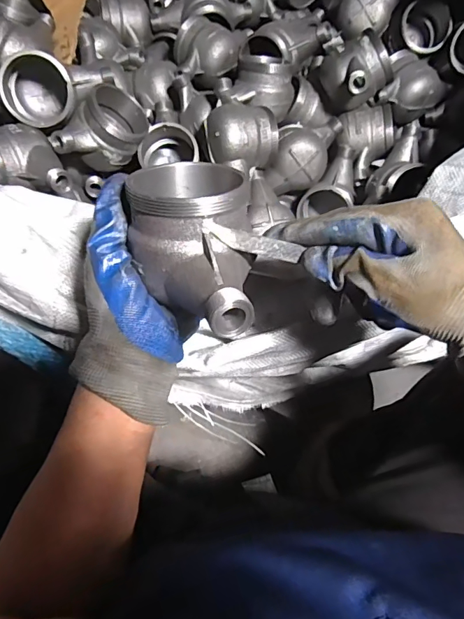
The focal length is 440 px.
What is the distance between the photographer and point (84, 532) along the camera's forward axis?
26.2cm

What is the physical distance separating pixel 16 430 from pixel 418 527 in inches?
13.44

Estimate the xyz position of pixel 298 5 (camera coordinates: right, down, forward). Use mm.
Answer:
(112, -519, 775)

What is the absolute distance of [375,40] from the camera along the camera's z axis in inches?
23.20

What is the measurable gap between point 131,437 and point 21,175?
0.357m

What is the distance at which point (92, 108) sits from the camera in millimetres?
513

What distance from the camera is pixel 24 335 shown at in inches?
16.23

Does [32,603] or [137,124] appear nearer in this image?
[32,603]

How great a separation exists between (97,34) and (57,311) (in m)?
0.461

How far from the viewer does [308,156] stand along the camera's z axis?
0.607m

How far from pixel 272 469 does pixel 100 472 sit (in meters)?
0.478

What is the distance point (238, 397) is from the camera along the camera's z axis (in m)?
0.614

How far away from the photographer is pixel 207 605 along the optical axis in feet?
0.650

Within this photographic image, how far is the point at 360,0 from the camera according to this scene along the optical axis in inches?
26.50

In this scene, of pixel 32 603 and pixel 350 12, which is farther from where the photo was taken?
pixel 350 12

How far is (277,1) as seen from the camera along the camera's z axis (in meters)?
0.766

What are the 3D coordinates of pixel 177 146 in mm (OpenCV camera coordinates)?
(-79, -232, 634)

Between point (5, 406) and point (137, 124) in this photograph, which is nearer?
point (5, 406)

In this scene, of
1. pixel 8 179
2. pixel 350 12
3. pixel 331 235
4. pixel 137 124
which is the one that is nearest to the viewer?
pixel 331 235

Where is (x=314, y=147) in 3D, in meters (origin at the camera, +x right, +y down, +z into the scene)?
(0.112, -0.219, 0.608)

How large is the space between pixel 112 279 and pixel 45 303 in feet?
0.356

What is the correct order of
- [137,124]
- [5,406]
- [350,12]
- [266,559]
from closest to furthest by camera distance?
[266,559] → [5,406] → [137,124] → [350,12]

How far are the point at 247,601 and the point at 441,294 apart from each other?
7.08 inches
